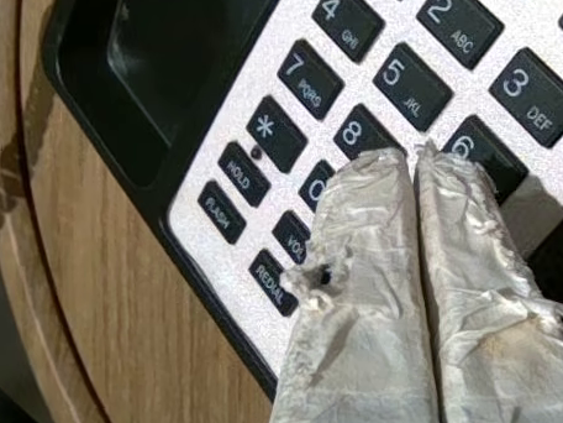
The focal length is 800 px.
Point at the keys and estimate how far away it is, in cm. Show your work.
Location: (412, 85)
Endpoints: (386, 61), (438, 114)
Span in pixels = sqrt((438 - 386)^2 + (114 - 61)^2) = 74 px
Actual span ≈ 1.4 cm
Distance from the camera = focal length * actual span / span in pixels = 800 * 1.4 / 74 = 15.1 cm
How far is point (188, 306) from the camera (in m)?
0.247
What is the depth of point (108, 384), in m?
0.267
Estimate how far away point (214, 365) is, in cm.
24.0
